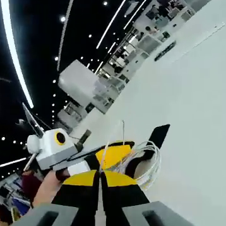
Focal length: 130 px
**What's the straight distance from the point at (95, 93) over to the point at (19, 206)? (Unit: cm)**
422.8

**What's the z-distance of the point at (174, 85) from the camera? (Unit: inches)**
10.1

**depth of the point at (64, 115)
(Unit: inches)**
201.1

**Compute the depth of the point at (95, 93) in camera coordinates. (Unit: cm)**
480.0

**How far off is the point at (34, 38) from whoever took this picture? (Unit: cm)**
237.1

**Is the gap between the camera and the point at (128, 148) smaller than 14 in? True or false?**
true

